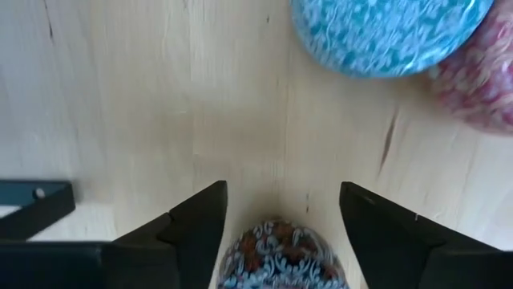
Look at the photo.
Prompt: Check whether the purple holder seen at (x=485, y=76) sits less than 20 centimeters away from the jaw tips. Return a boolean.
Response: True

